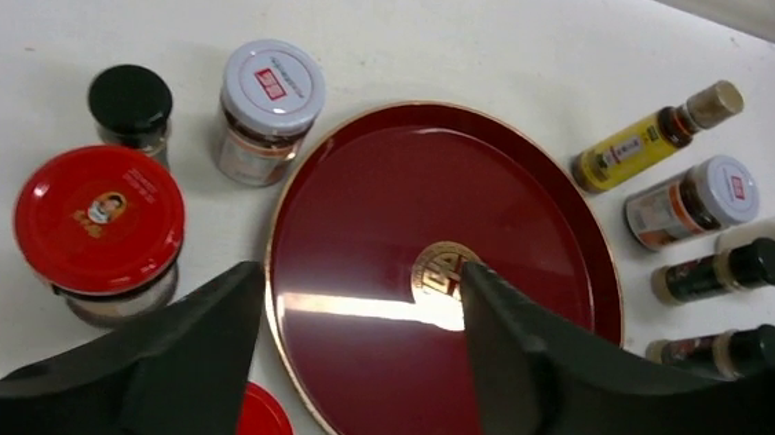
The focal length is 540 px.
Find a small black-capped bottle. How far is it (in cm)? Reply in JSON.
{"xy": [128, 97], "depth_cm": 27.7}
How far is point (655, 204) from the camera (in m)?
0.487
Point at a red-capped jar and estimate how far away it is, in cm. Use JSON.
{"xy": [101, 209], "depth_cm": 22.5}
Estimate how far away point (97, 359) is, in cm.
8.0
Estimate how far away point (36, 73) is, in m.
0.366
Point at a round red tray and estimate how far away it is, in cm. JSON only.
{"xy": [419, 189], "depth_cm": 44.3}
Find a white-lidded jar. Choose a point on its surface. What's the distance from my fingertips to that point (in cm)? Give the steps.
Where the fingertips would meet: pixel (359, 274), depth: about 14.9 cm
White-lidded jar: pixel (271, 102), depth: about 31.7 cm
Forward = object depth - fingertip depth = 31.7 - 14.9 = 16.8 cm
Right of the fingertips: about -5.7 cm
Down from the fingertips: about -8.2 cm
Straight-line distance = sqrt(forward^2 + right^2 + down^2) = sqrt(16.8^2 + (-5.7)^2 + (-8.2)^2) = 19.5 cm
